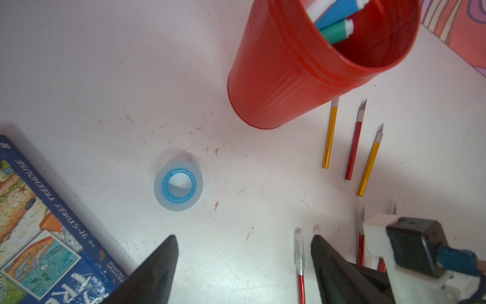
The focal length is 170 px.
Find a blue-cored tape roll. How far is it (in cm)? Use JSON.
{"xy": [176, 202], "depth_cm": 18.2}
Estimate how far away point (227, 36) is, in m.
0.23
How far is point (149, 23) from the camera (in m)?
0.21
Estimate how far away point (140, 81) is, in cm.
20.0
